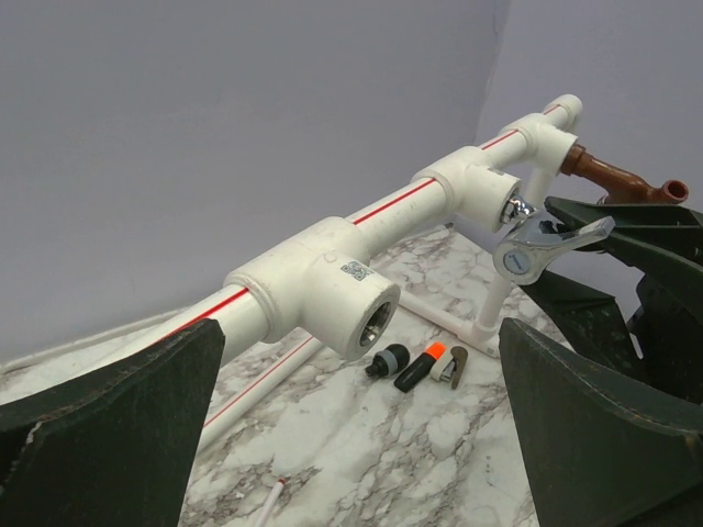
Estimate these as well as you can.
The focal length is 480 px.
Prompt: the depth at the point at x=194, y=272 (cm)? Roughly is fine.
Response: 73

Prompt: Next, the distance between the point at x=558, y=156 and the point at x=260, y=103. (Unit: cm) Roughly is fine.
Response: 41

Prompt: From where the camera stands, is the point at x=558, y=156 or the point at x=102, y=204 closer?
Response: point at x=558, y=156

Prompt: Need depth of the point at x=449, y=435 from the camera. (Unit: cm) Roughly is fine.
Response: 60

